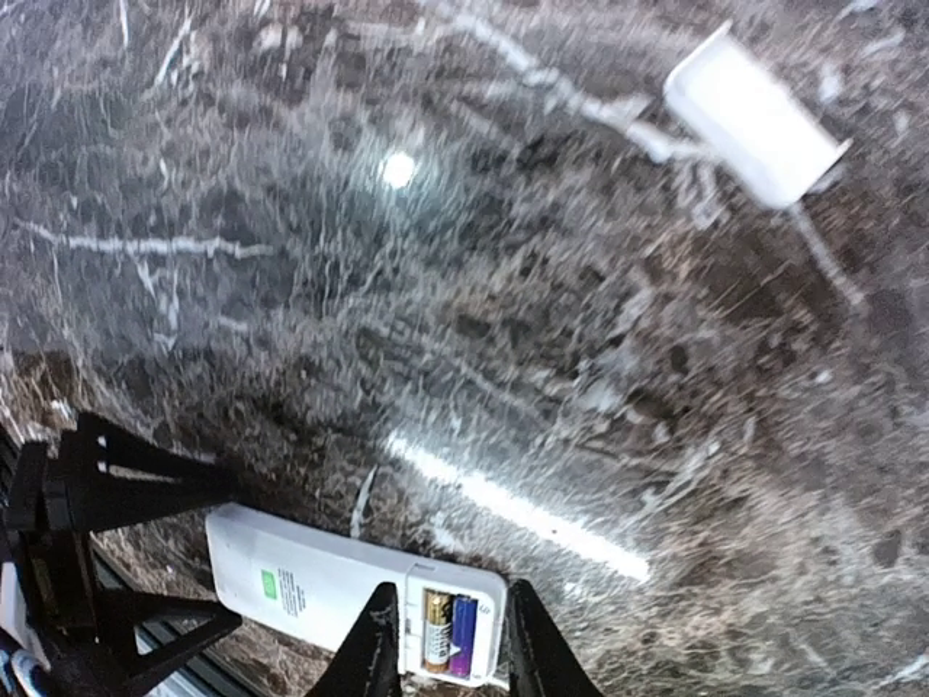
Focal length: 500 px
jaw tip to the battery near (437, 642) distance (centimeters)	10
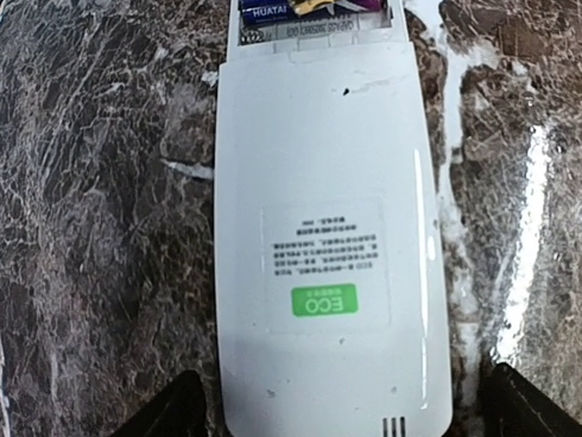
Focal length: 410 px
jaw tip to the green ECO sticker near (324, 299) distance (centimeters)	3
